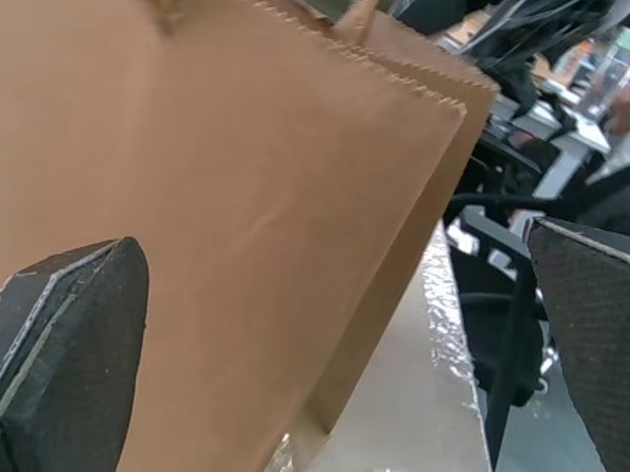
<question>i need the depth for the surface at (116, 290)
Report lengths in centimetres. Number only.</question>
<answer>8.0</answer>
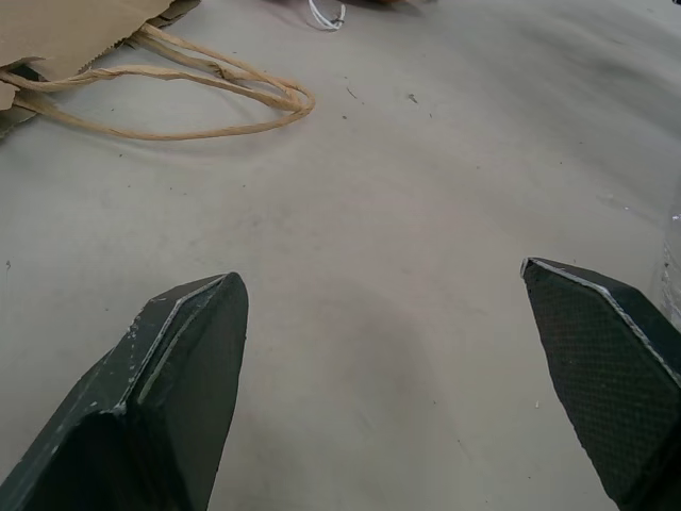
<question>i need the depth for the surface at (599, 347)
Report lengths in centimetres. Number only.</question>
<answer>7.1</answer>
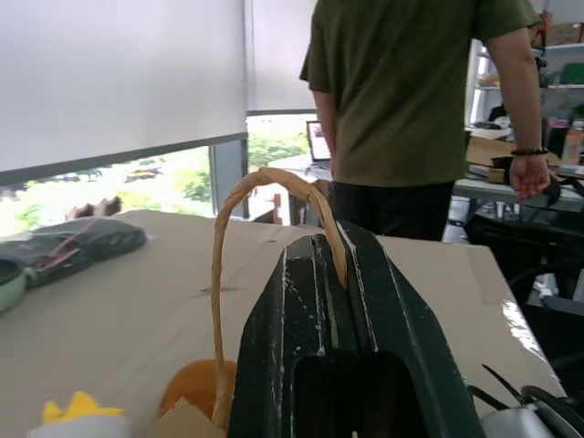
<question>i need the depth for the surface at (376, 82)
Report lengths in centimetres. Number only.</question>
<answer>88.9</answer>
